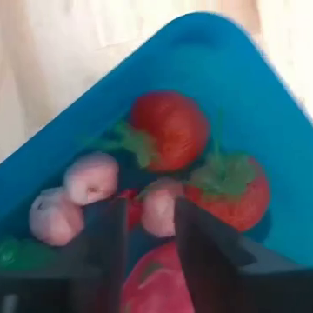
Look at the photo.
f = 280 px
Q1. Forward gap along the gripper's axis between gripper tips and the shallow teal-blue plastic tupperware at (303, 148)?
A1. The remaining forward travel before the fingers are even with the shallow teal-blue plastic tupperware at (303, 148) is 56 mm.

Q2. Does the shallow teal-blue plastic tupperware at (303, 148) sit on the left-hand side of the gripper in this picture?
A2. no

